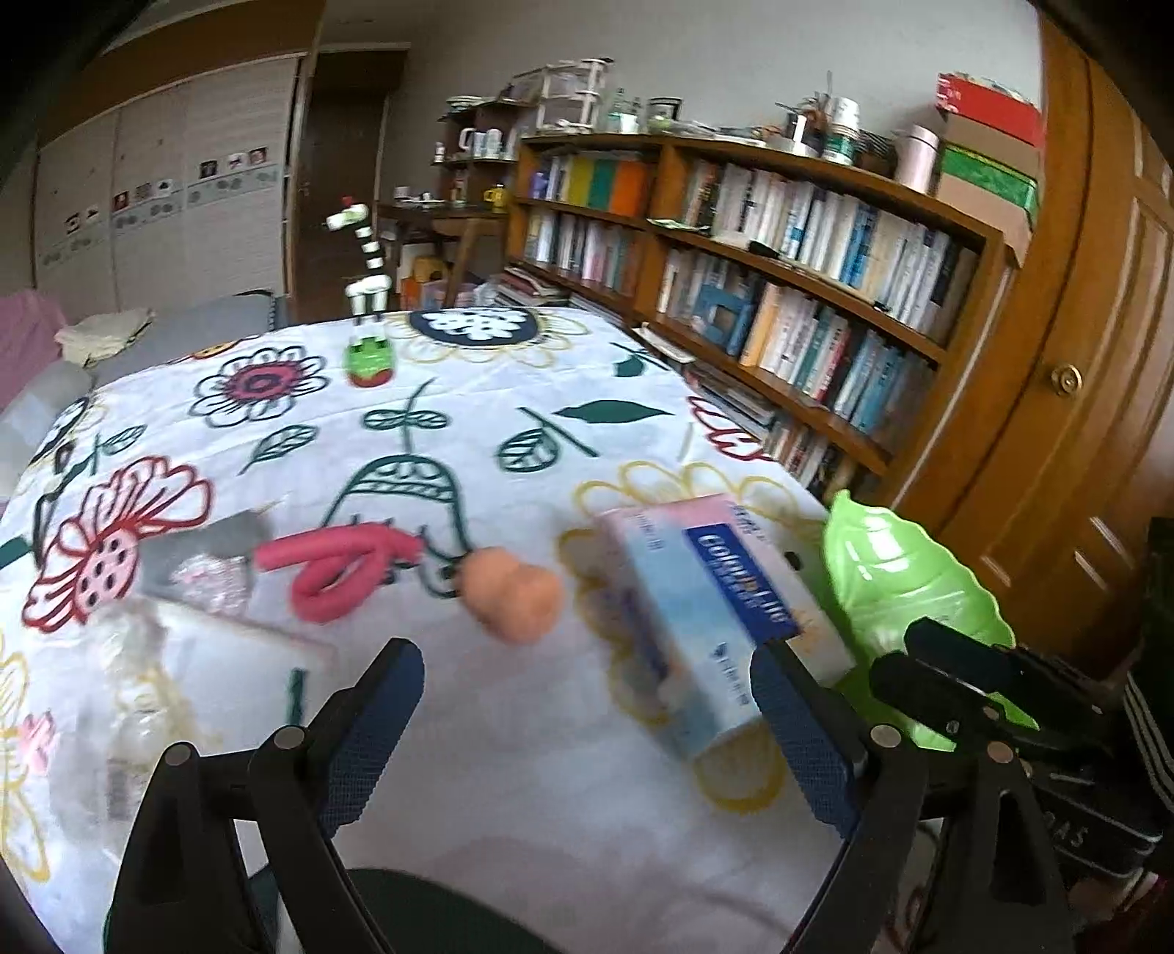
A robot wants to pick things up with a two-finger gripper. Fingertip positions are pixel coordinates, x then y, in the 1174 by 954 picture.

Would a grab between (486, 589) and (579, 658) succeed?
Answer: No

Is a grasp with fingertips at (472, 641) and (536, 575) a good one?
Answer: Yes

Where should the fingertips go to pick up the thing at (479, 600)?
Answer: [[461, 560], [567, 648]]

